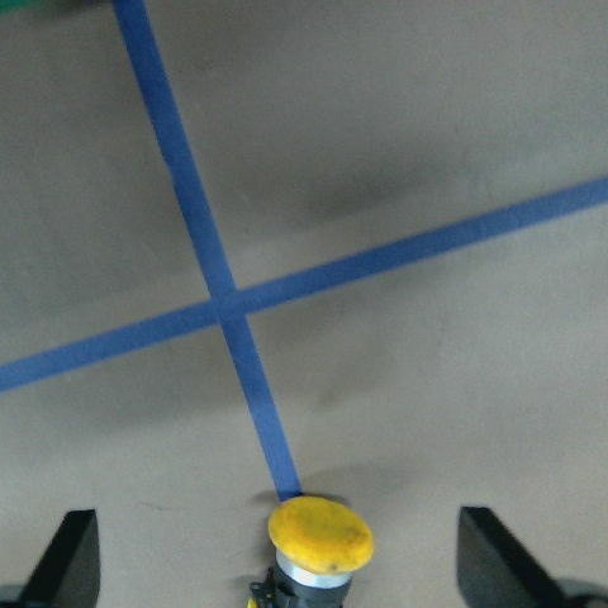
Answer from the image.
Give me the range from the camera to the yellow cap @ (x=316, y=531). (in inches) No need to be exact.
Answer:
8
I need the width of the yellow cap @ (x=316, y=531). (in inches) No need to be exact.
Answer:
1
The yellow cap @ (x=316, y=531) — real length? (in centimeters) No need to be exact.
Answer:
4
